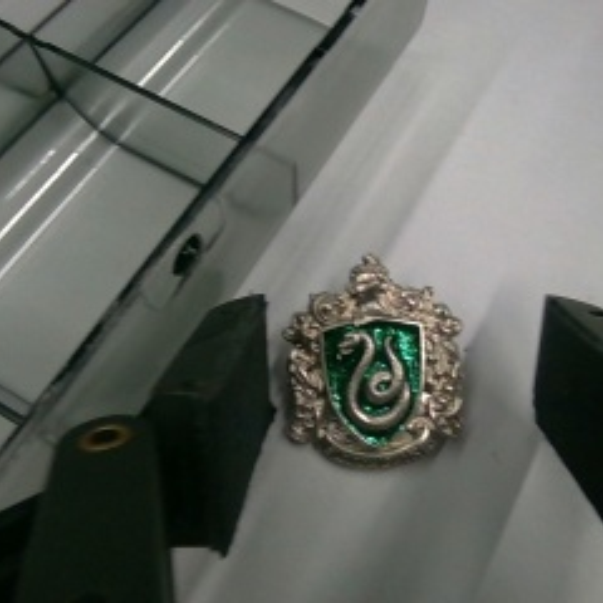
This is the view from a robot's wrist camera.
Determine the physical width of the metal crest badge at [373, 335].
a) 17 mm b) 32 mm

b

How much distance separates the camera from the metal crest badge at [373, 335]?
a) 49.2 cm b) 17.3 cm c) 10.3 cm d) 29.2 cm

c

